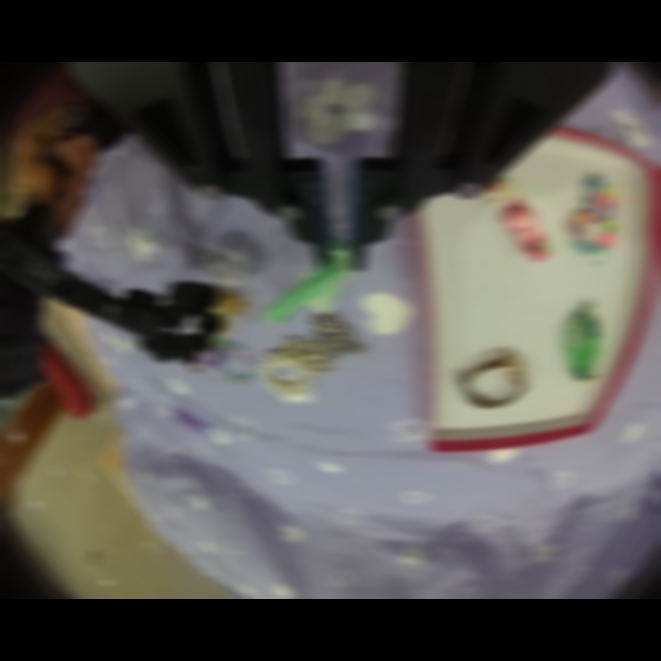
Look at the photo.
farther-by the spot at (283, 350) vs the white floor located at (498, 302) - 8.1 centimeters
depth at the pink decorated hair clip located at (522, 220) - 11.8 centimeters
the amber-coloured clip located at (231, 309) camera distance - 21.5 centimeters
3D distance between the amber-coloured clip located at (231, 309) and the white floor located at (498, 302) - 22.3 centimeters
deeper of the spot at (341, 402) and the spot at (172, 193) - the spot at (341, 402)
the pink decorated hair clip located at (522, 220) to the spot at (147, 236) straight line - 33.0 centimeters
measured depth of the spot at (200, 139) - 4.4 centimeters
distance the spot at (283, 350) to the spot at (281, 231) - 11.8 centimeters
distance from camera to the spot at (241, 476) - 46.1 centimeters
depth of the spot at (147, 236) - 20.0 centimeters
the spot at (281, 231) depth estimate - 17.2 centimeters
